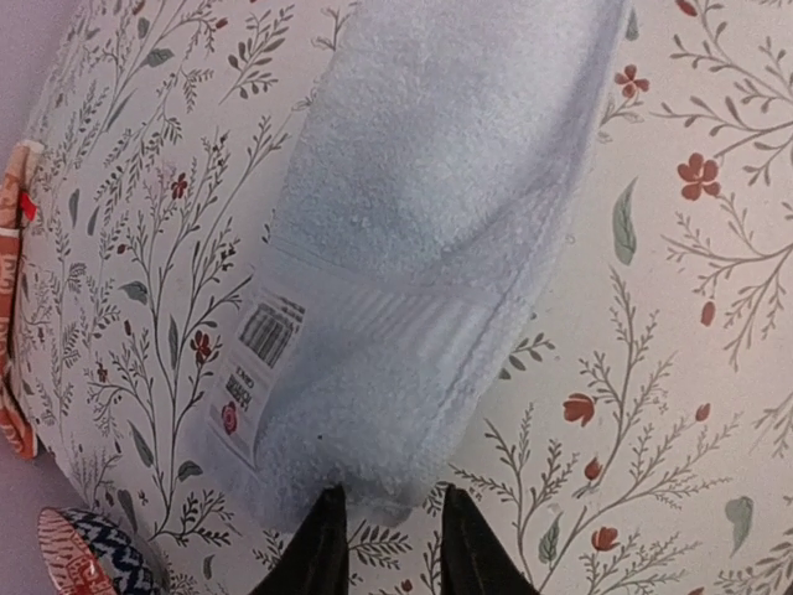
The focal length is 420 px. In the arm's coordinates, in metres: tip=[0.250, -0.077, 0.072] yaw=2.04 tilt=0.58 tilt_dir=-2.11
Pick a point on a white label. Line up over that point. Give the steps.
White label: at (254, 373)
Where the gripper would land: (433, 455)
Error right in the image ≈ -0.089 m
Error up in the image ≈ 0.018 m
Image right, in the arm's axes = (cos(yaw), sin(yaw)) = (cos(2.04), sin(2.04)) = (-0.452, 0.892)
Image up, in the arm's axes = (-sin(yaw), cos(yaw)) = (-0.892, -0.452)
Move = error right × image right + error up × image up = -0.089 × (-0.452, 0.892) + 0.018 × (-0.892, -0.452) = (0.024, -0.088) m
Goal = tip + move = (0.250, -0.077) + (0.024, -0.088) = (0.274, -0.165) m
Length of the move = √(0.024² + (-0.088)²) = 0.091 m
Already lined up (within 0.02 m)? 0.091 ≥ 0.02, so no
